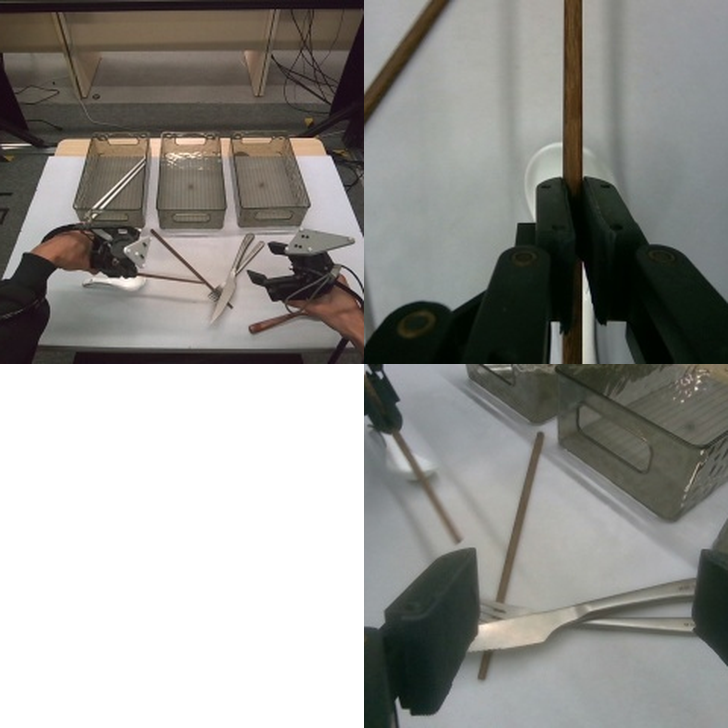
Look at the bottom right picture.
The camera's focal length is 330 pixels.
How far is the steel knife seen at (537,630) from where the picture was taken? 20.6 centimetres
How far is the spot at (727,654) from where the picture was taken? 8.3 centimetres
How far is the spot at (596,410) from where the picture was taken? 26.5 centimetres
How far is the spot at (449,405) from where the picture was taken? 39.4 centimetres
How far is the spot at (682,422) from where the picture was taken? 35.6 centimetres
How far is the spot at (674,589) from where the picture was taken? 22.8 centimetres
